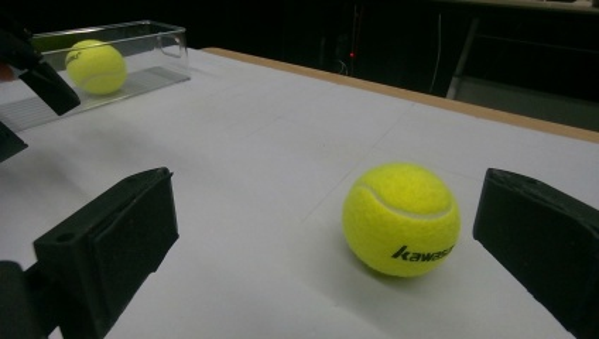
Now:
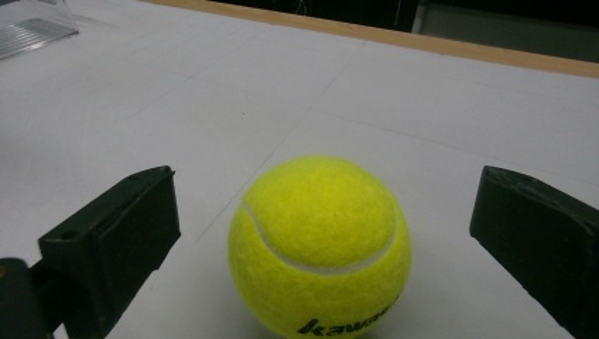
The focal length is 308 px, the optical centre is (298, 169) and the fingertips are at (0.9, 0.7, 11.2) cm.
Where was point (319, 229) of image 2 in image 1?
[411, 193]
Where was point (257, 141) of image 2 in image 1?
[337, 165]
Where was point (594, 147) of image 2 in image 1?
out of view
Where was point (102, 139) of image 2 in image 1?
[223, 153]
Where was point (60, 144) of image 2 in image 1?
[194, 153]
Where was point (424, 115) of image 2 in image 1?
[463, 159]
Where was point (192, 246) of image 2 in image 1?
[299, 225]
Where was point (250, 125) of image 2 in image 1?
[330, 153]
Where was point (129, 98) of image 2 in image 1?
[237, 127]
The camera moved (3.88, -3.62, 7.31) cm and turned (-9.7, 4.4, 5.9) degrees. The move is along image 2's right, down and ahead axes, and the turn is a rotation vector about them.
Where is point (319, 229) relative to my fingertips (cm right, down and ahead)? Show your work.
In image 1: (411, 193)
Lens distortion: small
Without the rotation = (411, 193) rotated by (9.7, -4.4, -5.9) degrees = (384, 131)
Disparity in y = 131 - 229 = -98 px
Pixels from centre = 131 - 169 = -38 px
Depth = (focal length * move down - pixels from centre * move ahead) / disparity = (308 * (-3.62) - (-38) * 7.31) / (-98) = (-1114.96 - (-277.78)) / (-98) = -837.18 / (-98) = 8.5 cm
Right of the camera = (x - centre x) * depth / focal length = (319 - 298) * 8.5 / 308 = 0.6 cm
Down from the camera = (y - centre y) * depth / focal length = (229 - 169) * 8.5 / 308 = 1.7 cm
Offset = (right, down, depth) - fingertips = (0.6, 1.7, 8.5) - (0.9, 0.7, 11.2) = (-0.3, 1.0, -2.7) cm
Would closing now pinch that exact spot? maybe
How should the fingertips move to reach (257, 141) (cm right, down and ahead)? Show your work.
In image 1: (337, 165)
Lens distortion: small
Without the rotation = (337, 165) rotated by (9.7, -4.4, -5.9) degrees = (310, 110)
Disparity in x = 310 - 257 = 53 px
Pixels from centre = 310 - 298 = 12 px
Depth = (focal length * move right - pixels from centre * move ahead) / disparity = (308 * 3.88 - 12 * 7.31) / 53 = (1195.04 - 87.72) / 53 = 1107.32 / 53 = 20.9 cm
Right of the camera = (x - centre x) * depth / focal length = (257 - 298) * 20.9 / 308 = -2.8 cm
Down from the camera = (y - centre y) * depth / focal length = (141 - 169) * 20.9 / 308 = -1.9 cm
Offset = (right, down, depth) - fingertips = (-2.8, -1.9, 20.9) - (0.9, 0.7, 11.2) = (-3.7, -2.6, 9.7) cm
Would closing now pinch that exact spot? no
